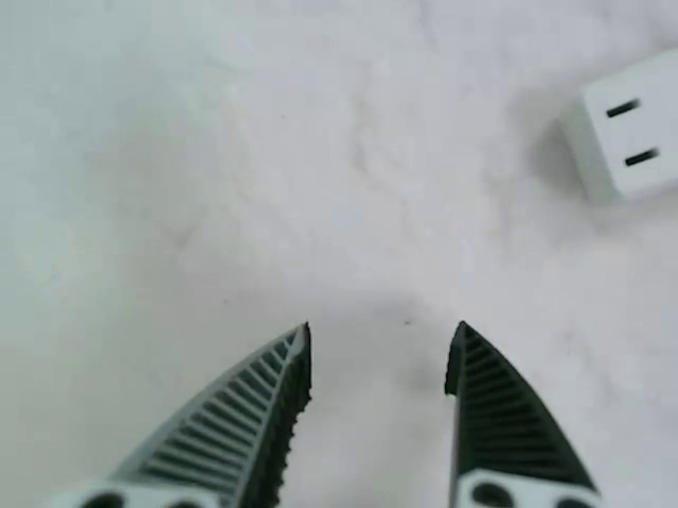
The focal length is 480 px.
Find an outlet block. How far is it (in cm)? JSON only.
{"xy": [630, 138], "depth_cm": 11.5}
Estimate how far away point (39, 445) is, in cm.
18.4
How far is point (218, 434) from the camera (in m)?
0.089
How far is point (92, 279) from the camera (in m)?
0.176
